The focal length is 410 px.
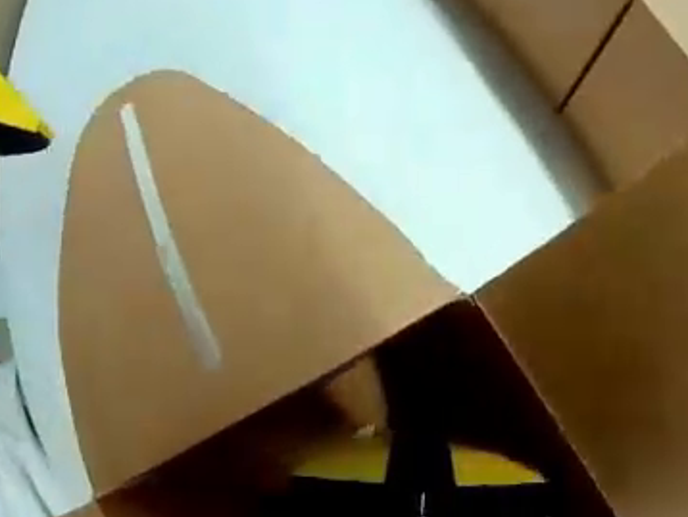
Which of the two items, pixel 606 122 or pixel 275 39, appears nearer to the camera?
pixel 606 122

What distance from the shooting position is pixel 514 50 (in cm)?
16.7

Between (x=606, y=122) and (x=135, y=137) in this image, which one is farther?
(x=606, y=122)

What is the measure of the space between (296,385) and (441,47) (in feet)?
0.571

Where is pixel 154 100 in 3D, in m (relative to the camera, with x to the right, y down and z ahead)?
(-0.050, -0.039, 0.090)

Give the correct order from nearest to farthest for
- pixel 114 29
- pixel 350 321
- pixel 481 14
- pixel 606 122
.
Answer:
pixel 350 321 < pixel 606 122 < pixel 481 14 < pixel 114 29

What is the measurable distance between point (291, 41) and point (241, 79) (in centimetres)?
3.3

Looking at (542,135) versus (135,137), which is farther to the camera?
(542,135)

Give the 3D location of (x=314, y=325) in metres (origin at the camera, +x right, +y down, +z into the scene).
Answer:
(-0.006, 0.012, 0.072)

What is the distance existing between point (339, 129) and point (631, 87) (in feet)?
0.396

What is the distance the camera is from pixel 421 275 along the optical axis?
71 mm

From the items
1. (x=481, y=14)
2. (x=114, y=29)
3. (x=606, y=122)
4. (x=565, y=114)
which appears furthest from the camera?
(x=114, y=29)

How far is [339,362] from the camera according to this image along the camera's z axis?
0.229 ft

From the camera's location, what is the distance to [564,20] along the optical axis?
12.2cm

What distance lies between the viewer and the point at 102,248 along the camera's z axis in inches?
3.25

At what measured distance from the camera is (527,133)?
16.1cm

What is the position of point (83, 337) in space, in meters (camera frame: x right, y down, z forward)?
(-0.062, 0.018, 0.079)

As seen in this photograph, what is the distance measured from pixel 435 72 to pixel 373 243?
13.5 centimetres

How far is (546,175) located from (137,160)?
0.154 meters

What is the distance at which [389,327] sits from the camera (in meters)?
0.070

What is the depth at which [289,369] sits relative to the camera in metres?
0.071

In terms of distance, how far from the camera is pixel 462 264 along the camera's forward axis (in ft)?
0.500
